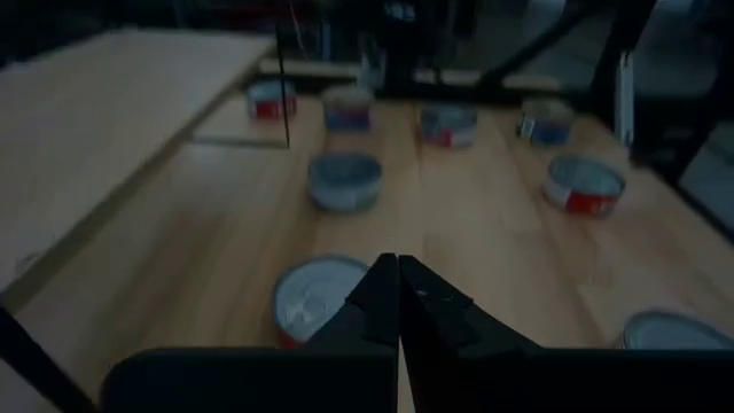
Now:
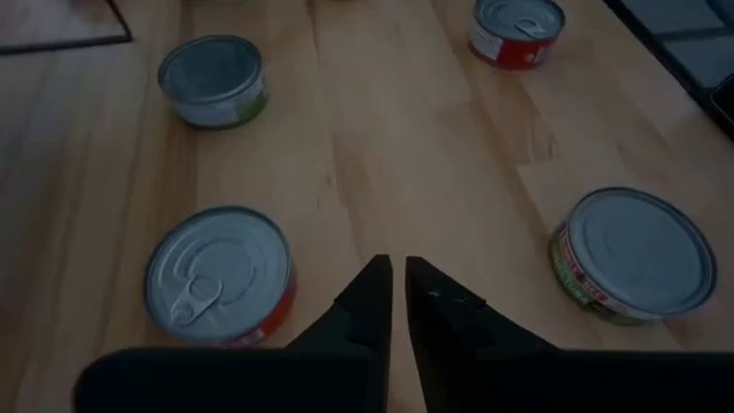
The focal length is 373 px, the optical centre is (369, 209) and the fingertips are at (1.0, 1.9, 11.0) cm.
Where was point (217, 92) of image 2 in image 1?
[344, 185]
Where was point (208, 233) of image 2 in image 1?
[320, 274]
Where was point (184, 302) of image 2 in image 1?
[297, 312]
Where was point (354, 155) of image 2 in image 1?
[438, 249]
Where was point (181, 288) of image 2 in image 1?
[297, 303]
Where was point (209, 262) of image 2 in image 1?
[320, 291]
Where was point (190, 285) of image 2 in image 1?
[305, 302]
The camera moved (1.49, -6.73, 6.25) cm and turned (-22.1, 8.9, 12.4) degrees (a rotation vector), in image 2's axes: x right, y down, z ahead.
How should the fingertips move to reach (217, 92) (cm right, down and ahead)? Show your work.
Same point in image 1: (344, 185)
Lens distortion: small
Without the rotation = (344, 185) rotated by (22.1, -8.9, -12.4) degrees = (256, 41)
Disparity in y = 41 − 92 = -51 px
Pixels from centre = 41 − 209 = -168 px
Depth = (focal length × move down − pixels from centre × move ahead) ÷ disparity = (373 × (-6.73) − (-168) × 6.25) ÷ (-51) = (-2510.29 − (-1050)) ÷ (-51) = -1460.29 ÷ (-51) = 28.6 cm
Right of the camera ≈ -11.8 cm
Down from the camera ≈ -9.1 cm
From the fingertips = (right, down, depth) − fingertips = (-11.8, -9.1, 28.6) − (1.0, 1.9, 11.0) = (-12.8, -11.0, 17.6) cm
Would the fingertips close on that exact spot? no
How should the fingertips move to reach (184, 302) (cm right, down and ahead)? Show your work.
Same point in image 1: (297, 312)
Lens distortion: small
Without the rotation = (297, 312) rotated by (22.1, -8.9, -12.4) degrees = (247, 187)
Disparity in y = 187 − 302 = -115 px
Pixels from centre = 187 − 209 = -22 px
Depth = (focal length × move down − pixels from centre × move ahead) ÷ disparity = (373 × (-6.73) − (-22) × 6.25) ÷ (-115) = (-2510.29 − (-137.5)) ÷ (-115) = -2372.79 ÷ (-115) = 20.6 cm
Right of the camera = (x − centre x) × depth ÷ focal length = (184 − 369) × 20.6 ÷ 373 = -10.2 cm
Down from the camera = (y − centre y) × depth ÷ focal length = (302 − 209) × 20.6 ÷ 373 = 5.1 cm
From the fingertips = (right, down, depth) − fingertips = (-10.2, 5.1, 20.6) − (1.0, 1.9, 11.0) = (-11.2, 3.2, 9.6) cm
Would the fingertips close on that exact spot? no
